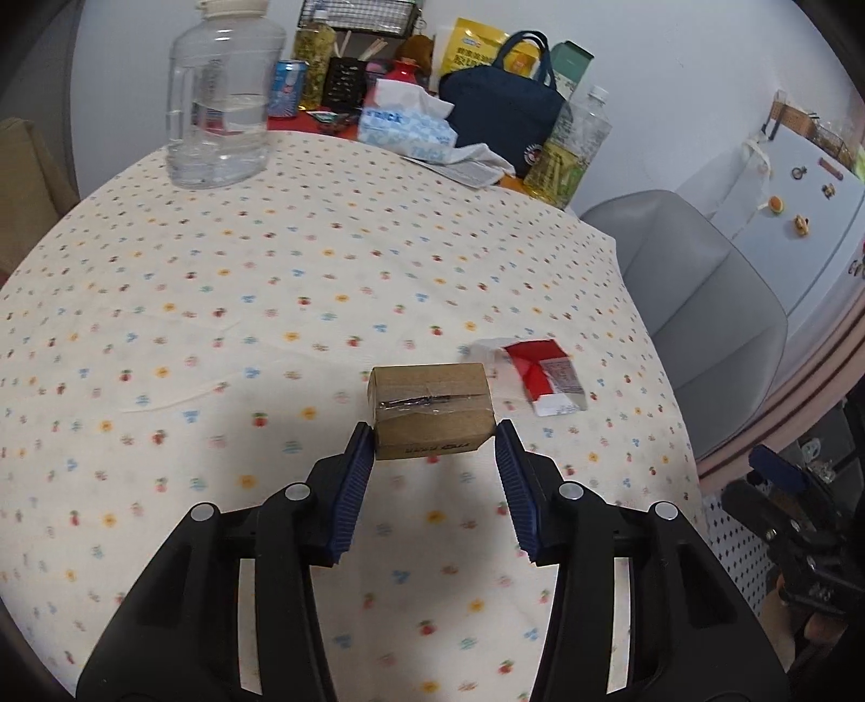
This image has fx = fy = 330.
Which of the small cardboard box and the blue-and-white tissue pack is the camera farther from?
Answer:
the blue-and-white tissue pack
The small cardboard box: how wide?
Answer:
46 millimetres
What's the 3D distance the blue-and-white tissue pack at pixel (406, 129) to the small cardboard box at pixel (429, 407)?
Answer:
419 millimetres
